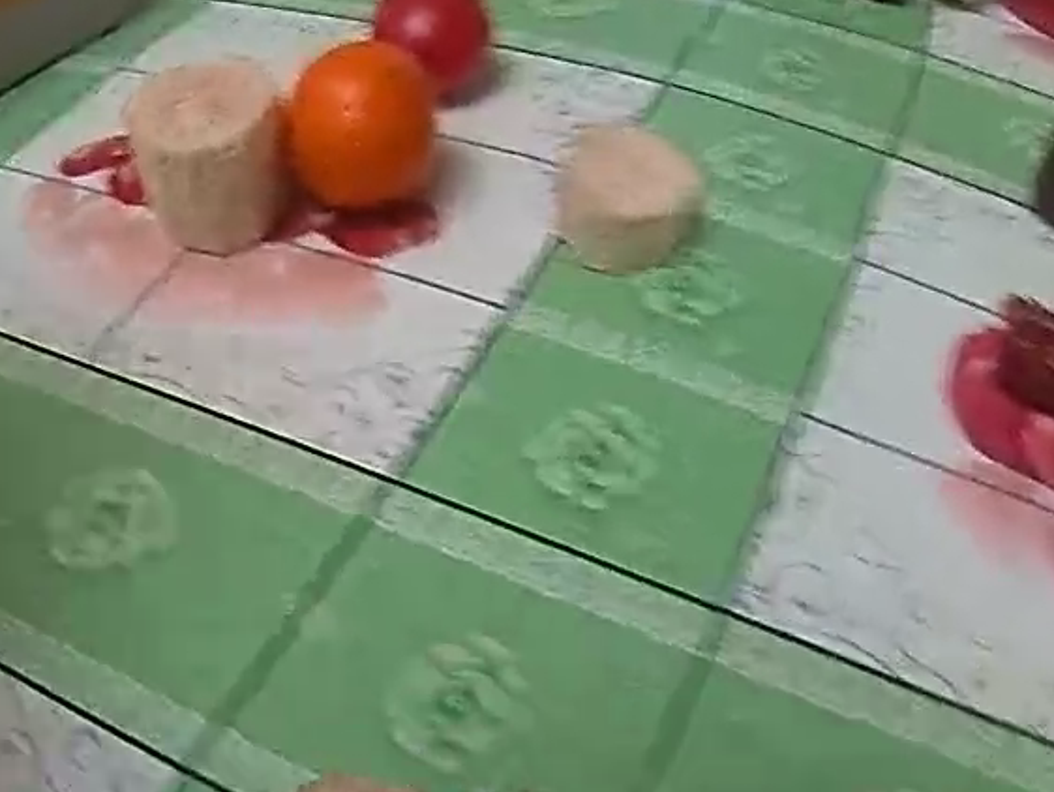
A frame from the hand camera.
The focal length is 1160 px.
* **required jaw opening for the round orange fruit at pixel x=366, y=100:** 2.9 cm
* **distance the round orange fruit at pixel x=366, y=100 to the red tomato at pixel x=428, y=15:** 5.1 cm
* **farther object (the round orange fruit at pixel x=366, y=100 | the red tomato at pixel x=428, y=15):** the red tomato
